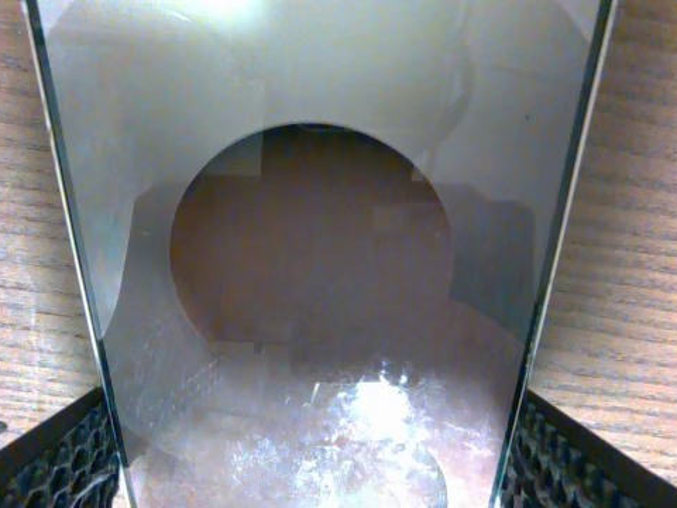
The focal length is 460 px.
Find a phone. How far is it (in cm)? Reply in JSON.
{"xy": [318, 150], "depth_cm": 7.3}
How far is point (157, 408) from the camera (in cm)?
9.1
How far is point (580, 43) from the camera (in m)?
0.066
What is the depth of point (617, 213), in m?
0.080
